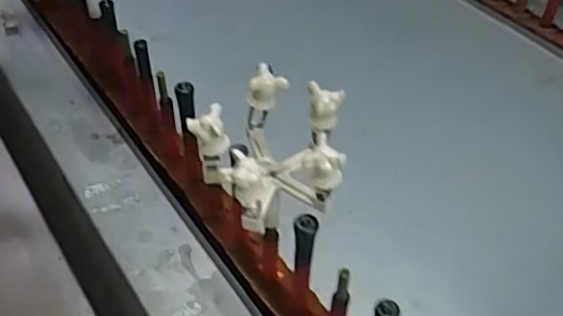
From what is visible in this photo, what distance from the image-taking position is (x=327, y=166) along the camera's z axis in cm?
42.5

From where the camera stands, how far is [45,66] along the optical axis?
90.4 cm

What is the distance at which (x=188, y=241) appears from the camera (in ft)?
2.19

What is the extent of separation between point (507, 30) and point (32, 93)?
2.455 ft

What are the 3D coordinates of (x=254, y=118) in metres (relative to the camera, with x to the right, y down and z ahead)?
(-0.024, -0.035, 0.515)

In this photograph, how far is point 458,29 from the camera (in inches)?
39.92

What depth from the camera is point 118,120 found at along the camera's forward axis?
0.79 metres

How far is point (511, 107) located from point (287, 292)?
52.6 cm

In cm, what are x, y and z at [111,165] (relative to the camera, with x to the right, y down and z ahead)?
(-21.7, 1.0, 74.9)

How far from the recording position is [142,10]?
1.14m

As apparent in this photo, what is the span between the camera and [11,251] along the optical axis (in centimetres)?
106.5

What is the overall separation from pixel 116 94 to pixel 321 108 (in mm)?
426

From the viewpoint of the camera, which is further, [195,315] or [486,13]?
[486,13]

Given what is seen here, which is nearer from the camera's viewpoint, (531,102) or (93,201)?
(93,201)

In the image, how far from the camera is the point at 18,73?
888 mm

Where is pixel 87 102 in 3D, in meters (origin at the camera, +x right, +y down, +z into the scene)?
(-0.277, -0.079, 0.834)

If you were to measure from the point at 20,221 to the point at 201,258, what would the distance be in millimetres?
561

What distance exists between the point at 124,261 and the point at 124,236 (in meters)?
0.04

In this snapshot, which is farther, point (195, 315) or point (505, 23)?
point (505, 23)

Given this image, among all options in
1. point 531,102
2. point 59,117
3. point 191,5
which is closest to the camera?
point 59,117

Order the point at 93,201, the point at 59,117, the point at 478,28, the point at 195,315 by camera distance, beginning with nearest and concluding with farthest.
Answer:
the point at 195,315 → the point at 93,201 → the point at 59,117 → the point at 478,28

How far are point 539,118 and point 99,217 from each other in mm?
649

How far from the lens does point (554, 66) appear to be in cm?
89.2
